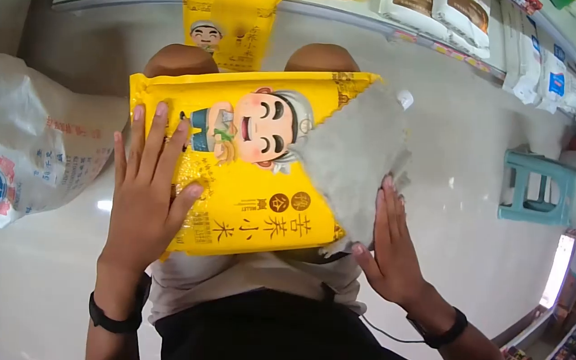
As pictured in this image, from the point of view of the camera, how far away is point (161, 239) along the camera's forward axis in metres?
0.285

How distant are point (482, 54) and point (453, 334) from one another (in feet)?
3.272

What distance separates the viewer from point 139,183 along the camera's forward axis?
0.281 metres

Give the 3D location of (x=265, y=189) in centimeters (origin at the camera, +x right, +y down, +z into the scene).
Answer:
(-2.6, 1.2, 33.0)

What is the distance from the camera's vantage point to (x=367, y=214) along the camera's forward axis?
35.9 cm

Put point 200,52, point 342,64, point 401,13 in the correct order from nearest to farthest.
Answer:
1. point 200,52
2. point 342,64
3. point 401,13

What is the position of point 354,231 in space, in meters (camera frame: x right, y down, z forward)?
(0.089, 0.069, 0.359)

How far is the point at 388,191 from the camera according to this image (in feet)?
1.206

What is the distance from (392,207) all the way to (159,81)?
348 mm

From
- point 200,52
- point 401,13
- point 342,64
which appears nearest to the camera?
point 200,52

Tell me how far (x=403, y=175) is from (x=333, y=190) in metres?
0.136

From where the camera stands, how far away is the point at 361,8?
718 millimetres

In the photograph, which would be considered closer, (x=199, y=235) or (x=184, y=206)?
(x=184, y=206)

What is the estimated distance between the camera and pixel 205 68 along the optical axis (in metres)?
0.332

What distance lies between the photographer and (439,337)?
329 millimetres

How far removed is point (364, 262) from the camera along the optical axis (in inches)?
14.12

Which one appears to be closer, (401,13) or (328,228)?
(328,228)

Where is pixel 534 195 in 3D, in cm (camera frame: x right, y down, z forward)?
(160.6, 13.1, 127.2)

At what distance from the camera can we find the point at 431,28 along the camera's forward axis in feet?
2.298

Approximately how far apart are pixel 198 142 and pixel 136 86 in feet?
0.354

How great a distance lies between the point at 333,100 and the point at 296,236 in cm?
17.7

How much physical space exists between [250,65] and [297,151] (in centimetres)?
56.3
